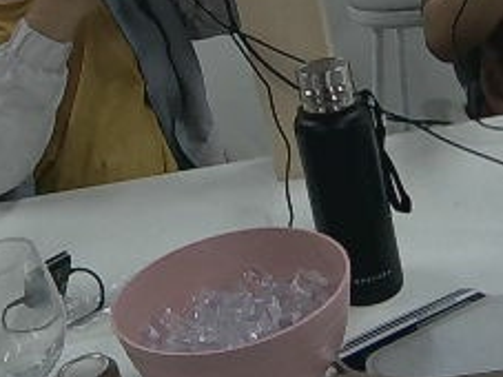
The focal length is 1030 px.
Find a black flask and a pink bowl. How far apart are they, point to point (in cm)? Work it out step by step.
Black flask: at (353, 187), depth ≈ 89.0 cm
Pink bowl: at (289, 360), depth ≈ 73.5 cm
Gap in the image plane ≈ 12.5 cm
Depth gap = 89.0 - 73.5 = 15.5 cm
Distance = √(gap in the image plane² + depth gap²) = √(12.5² + 15.5²) = 19.9 cm
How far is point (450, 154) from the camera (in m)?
1.22
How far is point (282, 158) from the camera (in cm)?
121.6
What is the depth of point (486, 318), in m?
0.82
